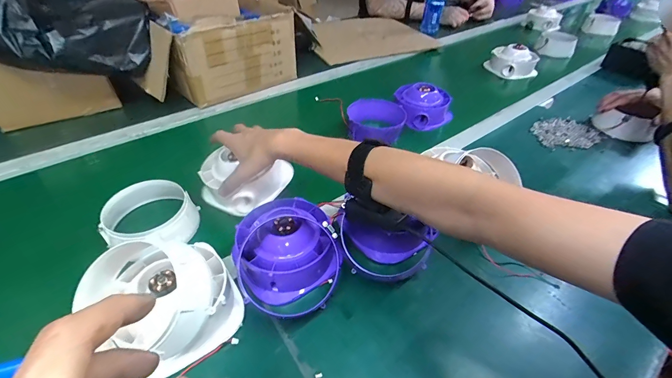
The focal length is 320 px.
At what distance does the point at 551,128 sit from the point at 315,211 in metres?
0.592

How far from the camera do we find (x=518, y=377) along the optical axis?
36.2 cm

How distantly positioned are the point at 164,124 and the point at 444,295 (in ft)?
2.156

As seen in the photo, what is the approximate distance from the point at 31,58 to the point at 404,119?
687 mm

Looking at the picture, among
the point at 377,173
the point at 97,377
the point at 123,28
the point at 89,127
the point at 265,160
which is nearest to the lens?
the point at 97,377

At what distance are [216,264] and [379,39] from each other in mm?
1060

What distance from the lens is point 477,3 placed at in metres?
1.322

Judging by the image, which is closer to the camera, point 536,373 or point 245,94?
point 536,373

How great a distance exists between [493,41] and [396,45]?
339 millimetres

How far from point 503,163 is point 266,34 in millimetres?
596

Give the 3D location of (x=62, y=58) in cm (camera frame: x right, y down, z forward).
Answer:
(-47.4, -22.5, 55.6)

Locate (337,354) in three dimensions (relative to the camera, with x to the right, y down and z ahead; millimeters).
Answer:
(2, 189, 366)

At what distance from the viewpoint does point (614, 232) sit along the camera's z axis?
206 mm

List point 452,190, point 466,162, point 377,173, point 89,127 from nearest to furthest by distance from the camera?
point 452,190, point 377,173, point 466,162, point 89,127

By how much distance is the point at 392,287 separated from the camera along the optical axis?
0.431 meters

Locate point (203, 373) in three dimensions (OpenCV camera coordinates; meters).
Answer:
(-0.144, 0.200, 0.349)

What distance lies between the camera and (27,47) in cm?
53.1

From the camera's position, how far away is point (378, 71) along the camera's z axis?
1090mm

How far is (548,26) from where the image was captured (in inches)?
50.17

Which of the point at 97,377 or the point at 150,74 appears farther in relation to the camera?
the point at 150,74

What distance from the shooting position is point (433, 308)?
0.413 m

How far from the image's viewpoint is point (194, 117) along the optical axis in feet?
2.422

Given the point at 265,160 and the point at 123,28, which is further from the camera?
the point at 123,28
